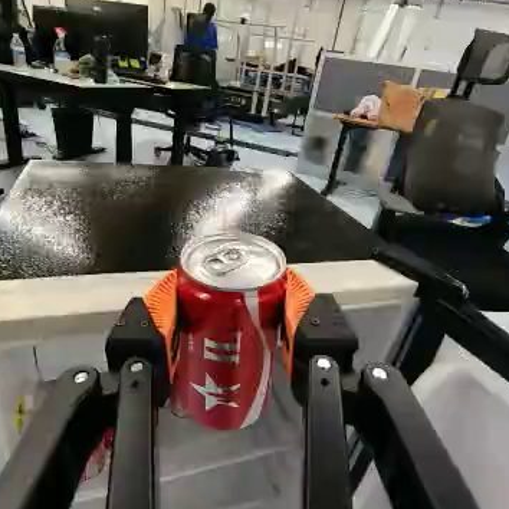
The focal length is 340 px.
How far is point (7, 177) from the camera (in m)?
2.60
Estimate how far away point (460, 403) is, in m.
0.32
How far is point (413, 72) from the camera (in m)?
3.05
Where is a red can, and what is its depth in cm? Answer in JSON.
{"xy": [232, 272], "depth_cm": 16.9}
